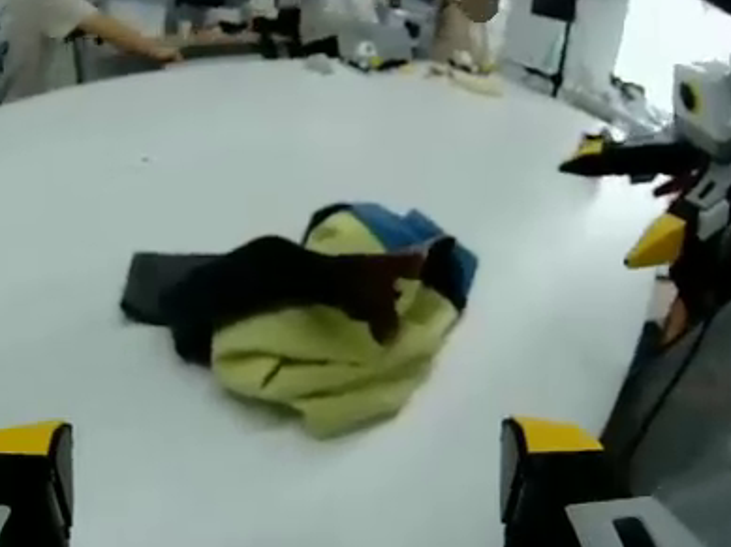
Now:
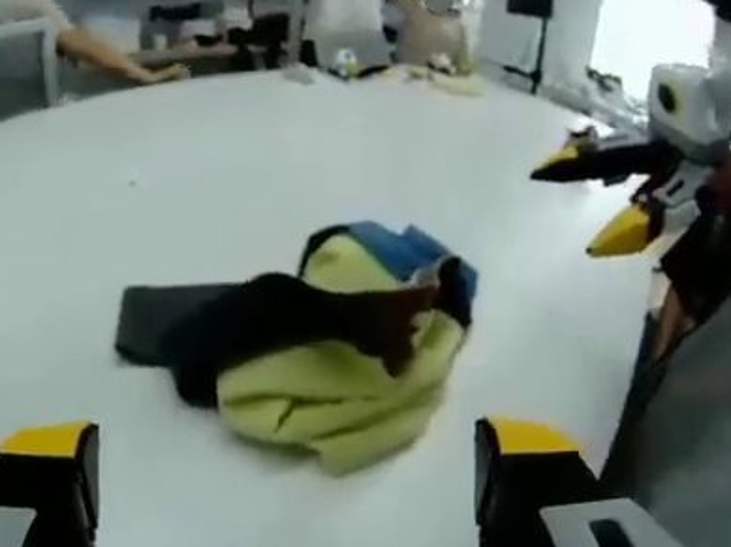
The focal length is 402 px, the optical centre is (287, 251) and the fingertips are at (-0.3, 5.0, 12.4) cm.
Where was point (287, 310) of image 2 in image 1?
[281, 272]
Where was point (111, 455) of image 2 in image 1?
[107, 411]
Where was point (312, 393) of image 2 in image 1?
[299, 354]
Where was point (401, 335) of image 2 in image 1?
[386, 300]
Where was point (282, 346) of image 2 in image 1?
[275, 307]
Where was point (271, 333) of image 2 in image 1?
[265, 294]
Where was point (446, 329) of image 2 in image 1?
[439, 308]
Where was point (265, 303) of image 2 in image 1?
[261, 265]
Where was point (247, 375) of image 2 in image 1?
[239, 333]
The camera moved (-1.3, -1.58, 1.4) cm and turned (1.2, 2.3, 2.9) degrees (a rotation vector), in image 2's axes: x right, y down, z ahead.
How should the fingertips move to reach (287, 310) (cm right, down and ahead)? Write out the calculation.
In image 1: (281, 272)
Lens distortion: small
With the camera's turn undone = (281, 272) rotated by (-1.2, -2.3, -2.9) degrees = (266, 281)
Parallax in y = 281 − 310 = -29 px
Pixels from centre = 281 − 251 = 30 px
Depth = (focal length × move down − pixels from centre × move ahead) / parallax = (402 × (-1.58) − 30 × 1.4) / (-29) = (-635.16 − 42) / (-29) = -677.16 / (-29) = 23.4 cm
Right of the camera = (x − centre x) × depth / focal length = (287 − 287) × 23.4 / 402 = 0.0 cm
Down from the camera = (y − centre y) × depth / focal length = (310 − 251) × 23.4 / 402 = 3.4 cm
Offset = (right, down, depth) − fingertips = (0.0, 3.4, 23.4) − (-0.3, 5.0, 12.4) = (0.3, -1.6, 11.0) cm
Would closing now pinch that exact spot? no
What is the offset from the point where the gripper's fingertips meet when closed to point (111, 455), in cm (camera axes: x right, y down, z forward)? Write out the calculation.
In image 1: (107, 411)
Lens distortion: too large to triangulate
Depth ≈ 21.3 cm
Right of the camera ≈ -11.2 cm
Down from the camera ≈ 13.0 cm
Offset = (right, down, depth) − fingertips = (-11.2, 13.0, 21.3) − (-0.3, 5.0, 12.4) = (-10.9, 8.0, 8.9) cm
Would closing now pinch that exact spot? no
